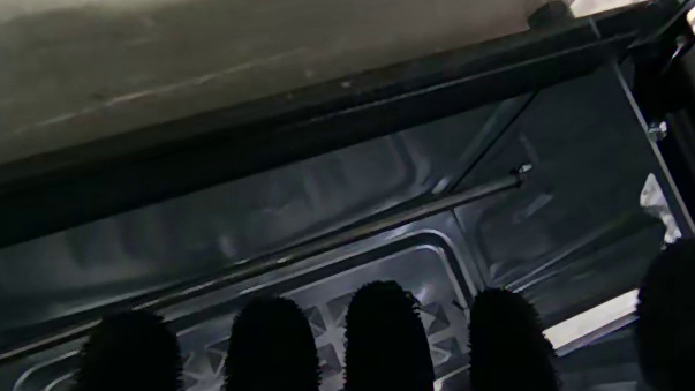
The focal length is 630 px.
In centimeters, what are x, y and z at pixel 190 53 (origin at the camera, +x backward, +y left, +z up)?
(-17.5, 3.8, 3.5)

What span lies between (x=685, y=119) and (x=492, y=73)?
0.062 m

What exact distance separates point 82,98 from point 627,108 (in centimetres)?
15.2

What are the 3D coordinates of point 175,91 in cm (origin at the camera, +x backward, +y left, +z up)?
(-18.8, 4.5, 2.8)

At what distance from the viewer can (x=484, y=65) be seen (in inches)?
6.54

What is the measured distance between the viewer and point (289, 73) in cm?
20.0

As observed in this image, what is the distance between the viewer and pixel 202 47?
0.571 ft

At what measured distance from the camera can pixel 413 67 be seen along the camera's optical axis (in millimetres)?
163

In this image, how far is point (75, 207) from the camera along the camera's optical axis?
0.157m

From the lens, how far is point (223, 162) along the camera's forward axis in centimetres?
16.5

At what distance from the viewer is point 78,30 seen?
15.3 centimetres

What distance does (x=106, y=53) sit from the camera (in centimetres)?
16.4

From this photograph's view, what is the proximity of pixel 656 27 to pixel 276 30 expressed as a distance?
0.106 meters

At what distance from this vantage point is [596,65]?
18.6cm

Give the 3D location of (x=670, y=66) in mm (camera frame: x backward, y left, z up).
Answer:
(-177, -96, 39)

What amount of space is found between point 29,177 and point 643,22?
0.155m

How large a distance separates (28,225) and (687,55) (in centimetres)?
17.6
